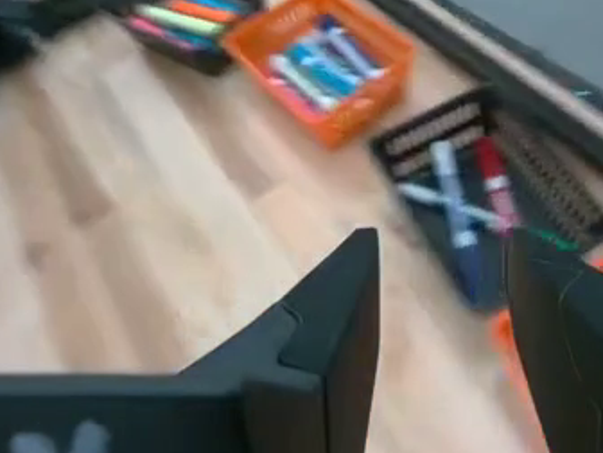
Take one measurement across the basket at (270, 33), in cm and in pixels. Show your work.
Real size ≈ 11.4 cm
Edges: (278, 102), (367, 13)
Apparent size = √((367 − 278)² + (102 − 13)²) = 126 px
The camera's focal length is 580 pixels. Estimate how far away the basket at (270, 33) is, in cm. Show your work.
Distance = focal length × real size ÷ apparent size = 580 × 11.4 ÷ 126 = 52.5 cm
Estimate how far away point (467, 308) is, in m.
0.395
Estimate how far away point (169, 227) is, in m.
0.477
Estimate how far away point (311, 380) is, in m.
0.056
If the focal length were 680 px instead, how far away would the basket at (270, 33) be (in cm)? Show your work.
Distance = focal length × real size ÷ apparent size = 680 × 11.4 ÷ 126 = 61.5 cm
